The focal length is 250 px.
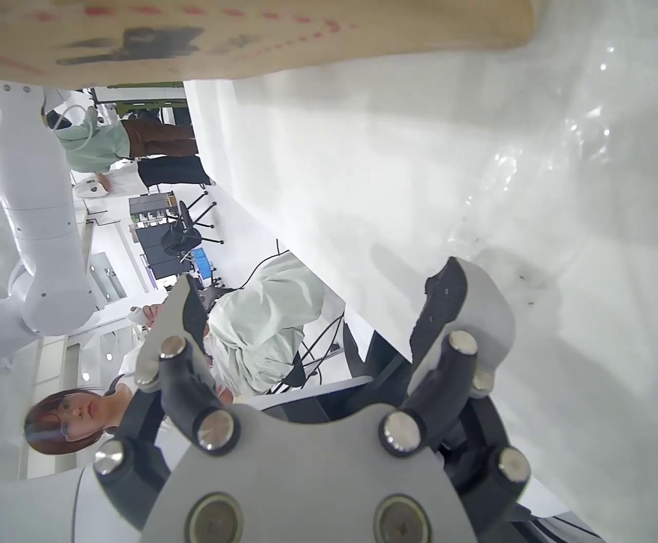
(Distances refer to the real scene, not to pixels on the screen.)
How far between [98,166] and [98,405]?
209.7cm

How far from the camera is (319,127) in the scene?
0.180 metres

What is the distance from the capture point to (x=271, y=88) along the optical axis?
221 millimetres

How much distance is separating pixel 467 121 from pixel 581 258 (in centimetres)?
6.8

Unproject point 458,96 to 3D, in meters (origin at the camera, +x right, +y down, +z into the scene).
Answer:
(0.057, -0.069, 0.096)

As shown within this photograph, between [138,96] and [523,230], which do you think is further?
[138,96]

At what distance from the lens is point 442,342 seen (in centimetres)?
7.3

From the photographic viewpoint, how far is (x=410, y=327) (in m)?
0.171

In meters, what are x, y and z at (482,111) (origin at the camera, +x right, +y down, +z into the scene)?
(0.064, -0.059, 0.090)

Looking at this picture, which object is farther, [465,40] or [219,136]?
[219,136]

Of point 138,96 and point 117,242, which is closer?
point 138,96

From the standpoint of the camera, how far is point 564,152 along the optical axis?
7.4 centimetres

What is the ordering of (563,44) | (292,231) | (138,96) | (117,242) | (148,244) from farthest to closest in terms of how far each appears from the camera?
1. (117,242)
2. (148,244)
3. (138,96)
4. (292,231)
5. (563,44)

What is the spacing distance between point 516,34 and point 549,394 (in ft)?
0.475

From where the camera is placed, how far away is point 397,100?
0.392ft

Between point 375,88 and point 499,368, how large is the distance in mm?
164

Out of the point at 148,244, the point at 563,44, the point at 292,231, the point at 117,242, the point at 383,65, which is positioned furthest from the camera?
the point at 117,242

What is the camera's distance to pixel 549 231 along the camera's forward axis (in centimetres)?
8.6

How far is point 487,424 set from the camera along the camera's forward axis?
2.72 inches

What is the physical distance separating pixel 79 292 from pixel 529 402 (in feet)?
1.936

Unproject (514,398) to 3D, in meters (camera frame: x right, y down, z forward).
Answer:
(0.102, 0.072, 0.119)

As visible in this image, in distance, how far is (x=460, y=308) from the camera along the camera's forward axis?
0.257 ft

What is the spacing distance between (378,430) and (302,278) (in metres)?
0.704
